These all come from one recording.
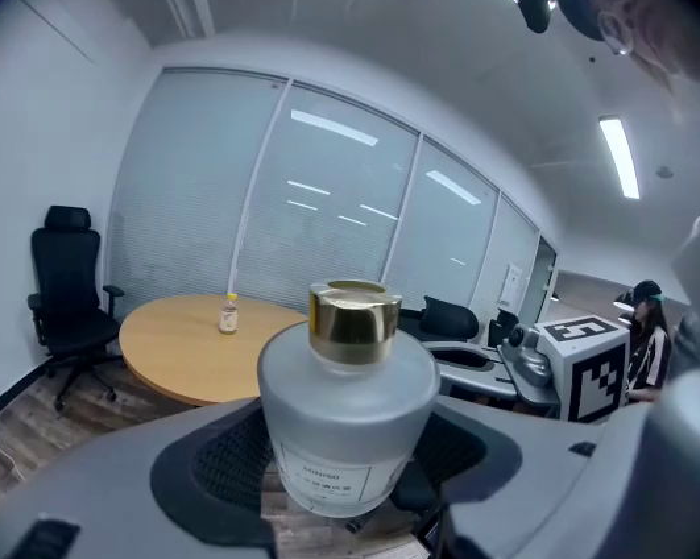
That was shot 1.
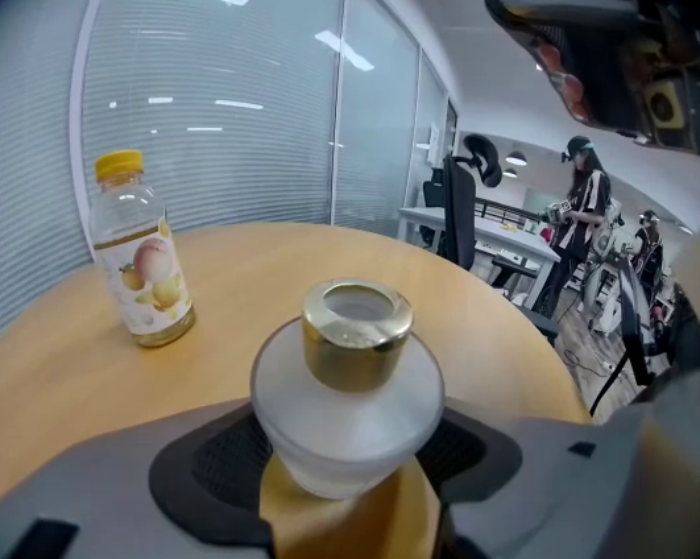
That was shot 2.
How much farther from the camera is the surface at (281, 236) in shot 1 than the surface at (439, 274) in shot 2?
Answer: 97 centimeters
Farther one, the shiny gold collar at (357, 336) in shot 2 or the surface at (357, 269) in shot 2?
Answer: the surface at (357, 269) in shot 2
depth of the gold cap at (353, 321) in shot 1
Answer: 5 centimeters
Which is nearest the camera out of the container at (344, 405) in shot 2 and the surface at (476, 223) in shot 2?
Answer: the container at (344, 405) in shot 2
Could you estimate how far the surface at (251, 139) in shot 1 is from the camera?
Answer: 113 centimeters
